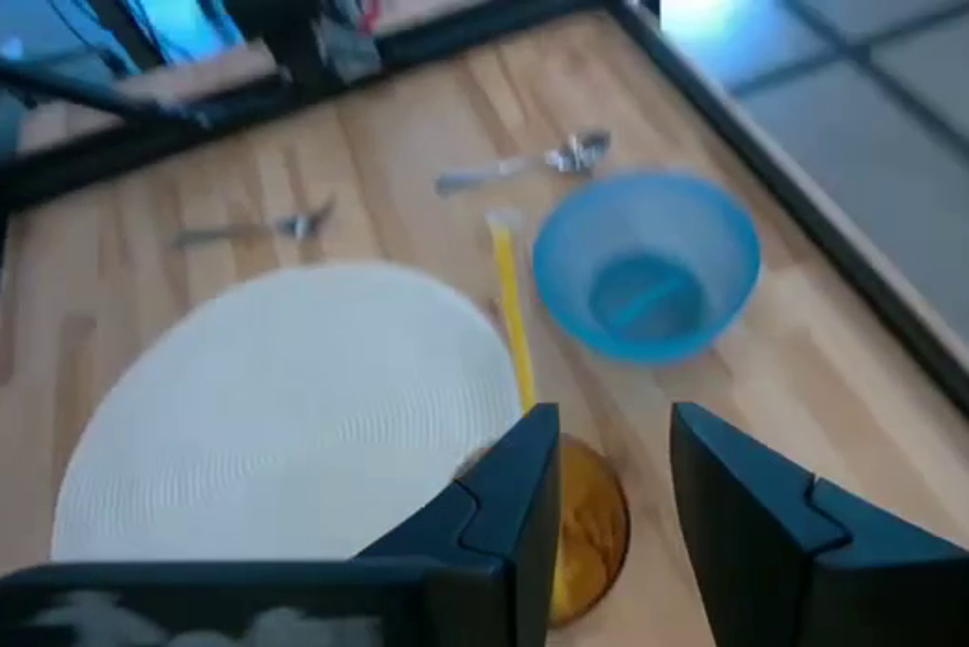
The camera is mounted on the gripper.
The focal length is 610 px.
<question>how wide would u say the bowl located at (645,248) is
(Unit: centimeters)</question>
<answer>17.7cm</answer>
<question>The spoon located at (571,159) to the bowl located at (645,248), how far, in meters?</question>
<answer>0.139m</answer>
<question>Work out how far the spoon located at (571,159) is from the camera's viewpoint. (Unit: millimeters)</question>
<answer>611mm</answer>
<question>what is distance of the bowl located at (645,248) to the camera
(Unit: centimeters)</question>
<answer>54.1cm</answer>
